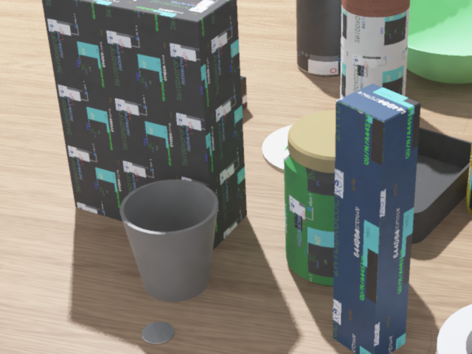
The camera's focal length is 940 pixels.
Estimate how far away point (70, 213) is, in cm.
88.0
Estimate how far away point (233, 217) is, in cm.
83.9
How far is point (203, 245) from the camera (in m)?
0.74
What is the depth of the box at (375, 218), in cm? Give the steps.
Physical size ≈ 5.4 cm
Opposite edges: (334, 218), (412, 219)
Apparent size = √((412 − 334)² + (219 − 218)²) = 78 px
Depth = focal length × physical size ÷ apparent size = 940 × 5.4 ÷ 78 = 65.1 cm
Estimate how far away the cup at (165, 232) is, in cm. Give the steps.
Physical size ≈ 9.9 cm
Opposite edges: (158, 299), (172, 179)
Apparent size = √((172 − 158)² + (299 − 179)²) = 121 px
Depth = focal length × physical size ÷ apparent size = 940 × 9.9 ÷ 121 = 76.9 cm
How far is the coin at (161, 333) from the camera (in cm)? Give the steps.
Physical size ≈ 2.5 cm
Opposite edges: (141, 333), (174, 333)
Apparent size = 174 − 141 = 33 px
Depth = focal length × physical size ÷ apparent size = 940 × 2.5 ÷ 33 = 71.2 cm
